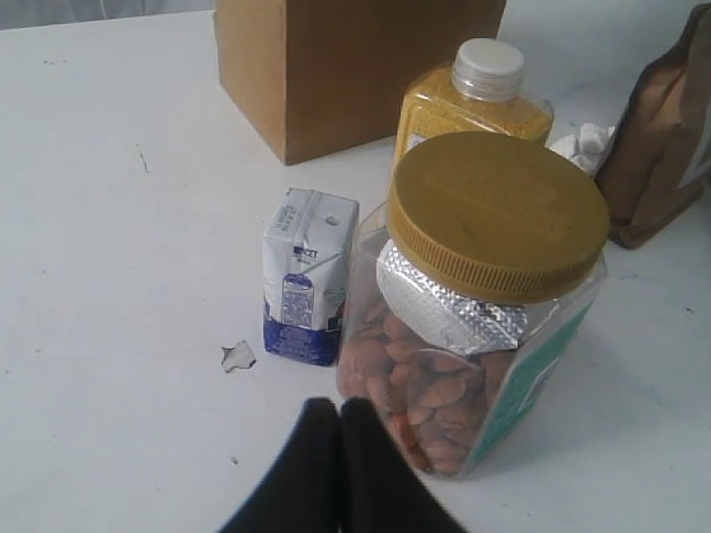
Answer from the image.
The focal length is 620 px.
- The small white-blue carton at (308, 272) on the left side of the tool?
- Yes.
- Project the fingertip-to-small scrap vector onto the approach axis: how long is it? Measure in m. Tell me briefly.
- About 0.240 metres along the axis.
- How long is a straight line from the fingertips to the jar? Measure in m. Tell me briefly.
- 0.140 metres away.
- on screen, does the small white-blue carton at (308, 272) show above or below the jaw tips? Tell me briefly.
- In the shot, the small white-blue carton at (308, 272) is above the jaw tips.
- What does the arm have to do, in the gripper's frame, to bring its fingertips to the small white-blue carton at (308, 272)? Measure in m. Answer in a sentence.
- You'd move 0.013 metres left, 0.041 metres down and 0.206 metres forward.
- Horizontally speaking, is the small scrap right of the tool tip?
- No.
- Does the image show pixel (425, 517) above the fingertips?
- No.
